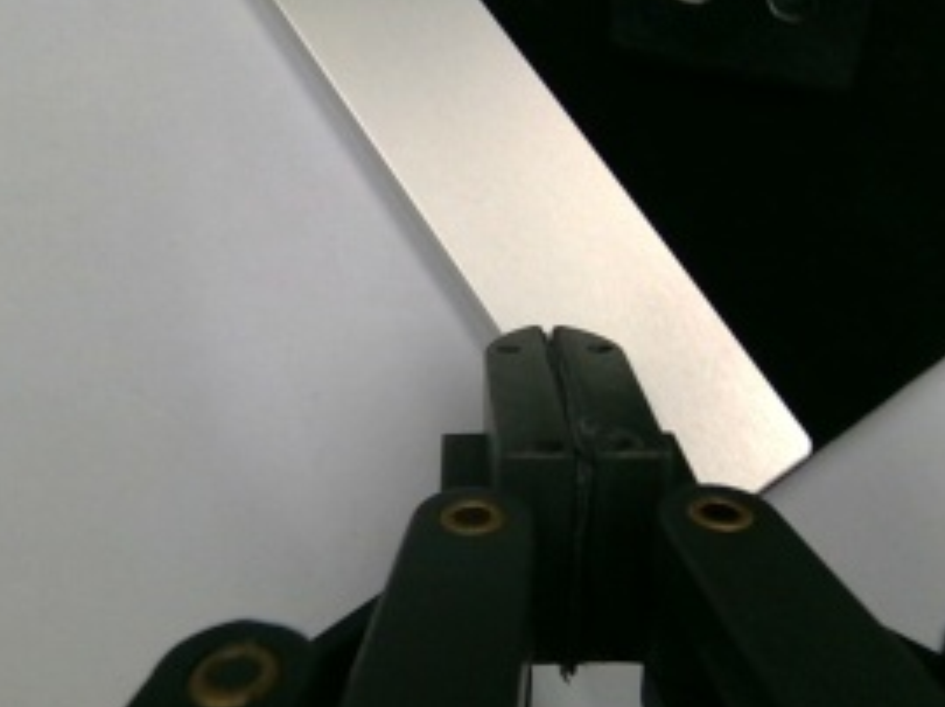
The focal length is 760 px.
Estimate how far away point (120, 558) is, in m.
0.111
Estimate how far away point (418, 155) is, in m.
0.127
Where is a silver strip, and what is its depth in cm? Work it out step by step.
Location: (561, 257)
Endpoints: (441, 241), (580, 135)
Size in pixels = sqrt((580 - 441)^2 + (241 - 135)^2) = 175 px
Physical size ≈ 3.0 cm
Distance from the camera = focal length * physical size / size in pixels = 760 * 3.0 / 175 = 13.0 cm
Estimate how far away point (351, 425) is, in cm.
11.6
